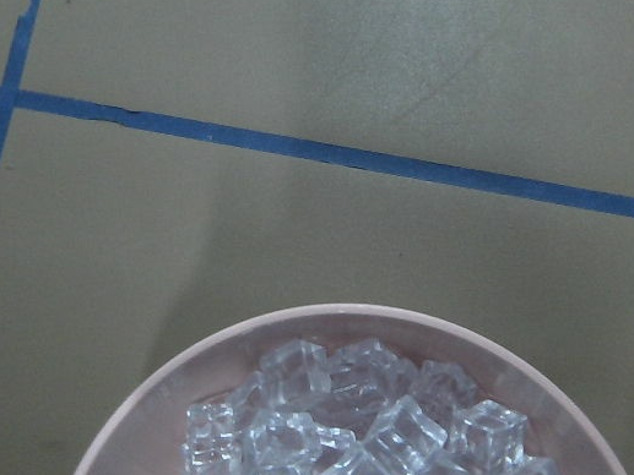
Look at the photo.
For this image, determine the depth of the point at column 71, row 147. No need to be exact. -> It's 31 cm away.
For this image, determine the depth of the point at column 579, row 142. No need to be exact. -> It's 29 cm away.
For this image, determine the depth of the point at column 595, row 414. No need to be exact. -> It's 27 cm away.
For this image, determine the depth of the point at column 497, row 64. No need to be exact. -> It's 30 cm away.
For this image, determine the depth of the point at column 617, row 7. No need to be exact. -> It's 30 cm away.
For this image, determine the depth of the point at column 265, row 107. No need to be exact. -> It's 30 cm away.
